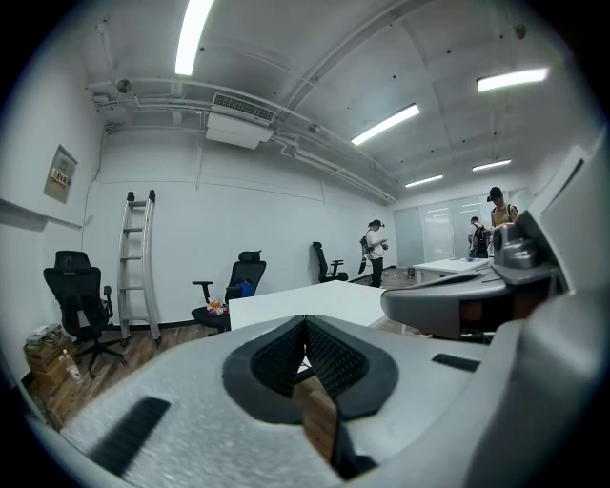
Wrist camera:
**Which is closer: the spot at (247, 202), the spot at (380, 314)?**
Between the spot at (247, 202) and the spot at (380, 314), the one that comes first in depth is the spot at (380, 314).

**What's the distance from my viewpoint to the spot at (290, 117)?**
The spot at (290, 117) has a depth from the camera of 2.14 metres.

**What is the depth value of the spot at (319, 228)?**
The camera sees the spot at (319, 228) at a depth of 3.15 metres.

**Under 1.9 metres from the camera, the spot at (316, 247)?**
no

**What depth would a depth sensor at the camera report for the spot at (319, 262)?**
The spot at (319, 262) lies at roughly 2.85 metres from the camera.

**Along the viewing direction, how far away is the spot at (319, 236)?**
From where the picture was taken, the spot at (319, 236) is about 3.13 metres away.

